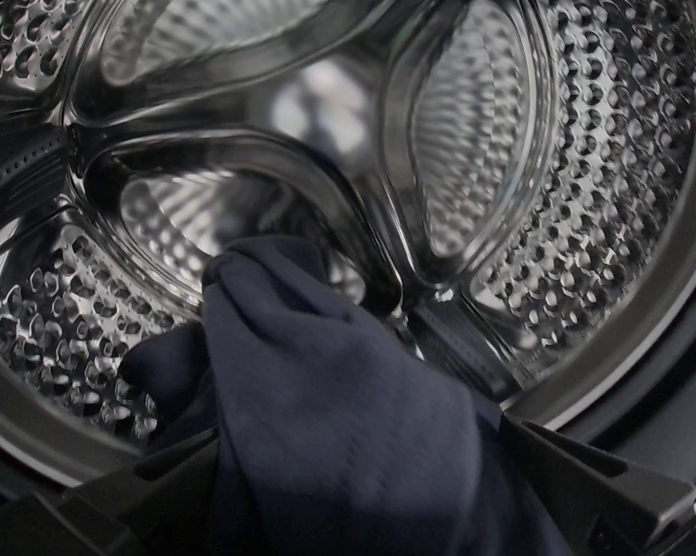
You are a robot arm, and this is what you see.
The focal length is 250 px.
which one closer to camera, the spot at x=422, y=183 or the spot at x=245, y=85?
the spot at x=245, y=85
Distance of the spot at x=310, y=168 from the lens? Roughly is fine.
8 in
Where along the depth axis is the spot at x=540, y=186, counting from the camera? Roughly is fine.
8 in
